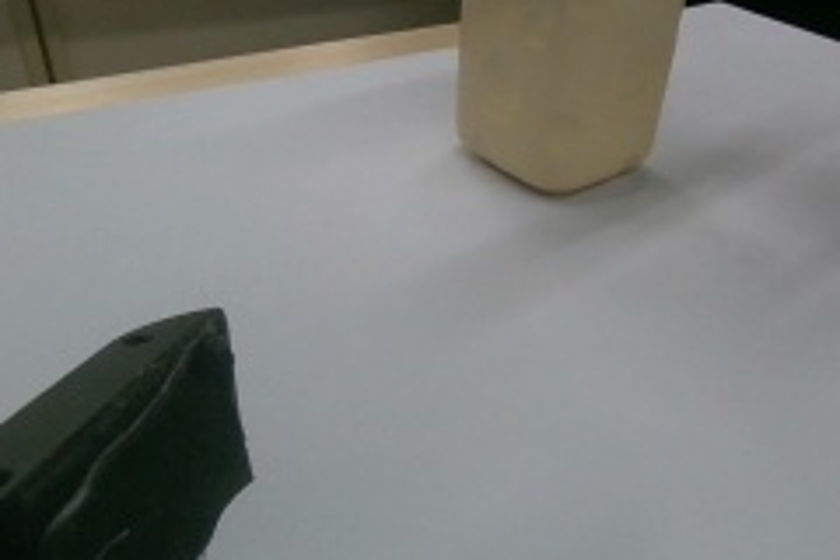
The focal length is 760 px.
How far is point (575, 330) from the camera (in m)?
0.277
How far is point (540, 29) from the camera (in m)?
0.313
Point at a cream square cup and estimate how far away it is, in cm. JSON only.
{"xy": [572, 15], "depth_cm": 30.5}
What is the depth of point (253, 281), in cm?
28.1
